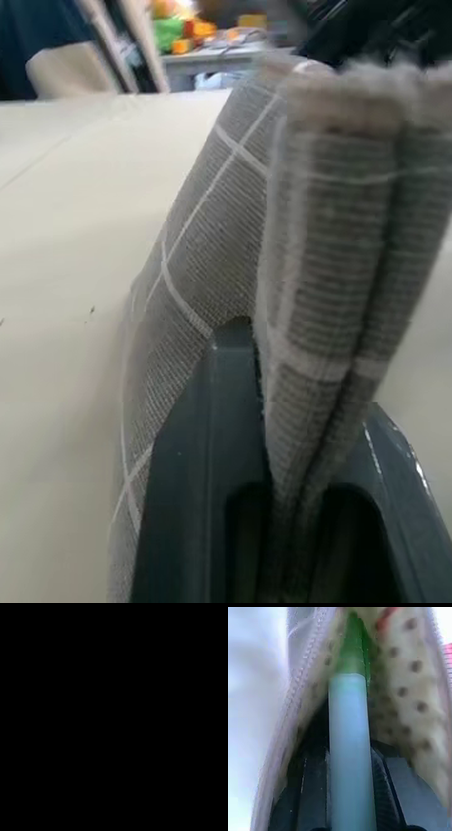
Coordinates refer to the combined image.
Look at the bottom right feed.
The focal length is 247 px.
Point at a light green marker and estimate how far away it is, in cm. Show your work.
Position in the image: (350, 766)
Edge pixels: (329, 748), (370, 746)
Apparent size = sqrt((370 - 329)^2 + (748 - 746)^2) = 41 px
Actual size ≈ 1.2 cm
Distance from the camera = focal length * actual size / apparent size = 247 * 1.2 / 41 = 7.2 cm
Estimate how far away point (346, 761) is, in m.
0.07
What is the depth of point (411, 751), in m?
0.08
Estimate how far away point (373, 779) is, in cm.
7.1
